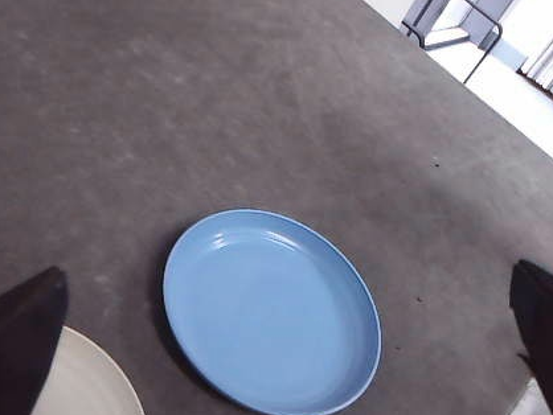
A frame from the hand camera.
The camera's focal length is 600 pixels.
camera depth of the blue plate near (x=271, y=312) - 20.7 inches
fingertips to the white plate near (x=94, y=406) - left: 5.3 inches / down: 9.7 inches / forward: 8.5 inches
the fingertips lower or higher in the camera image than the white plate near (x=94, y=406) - higher
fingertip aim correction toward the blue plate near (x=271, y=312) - left: 0.7 inches / down: 10.2 inches
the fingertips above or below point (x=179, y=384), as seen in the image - above
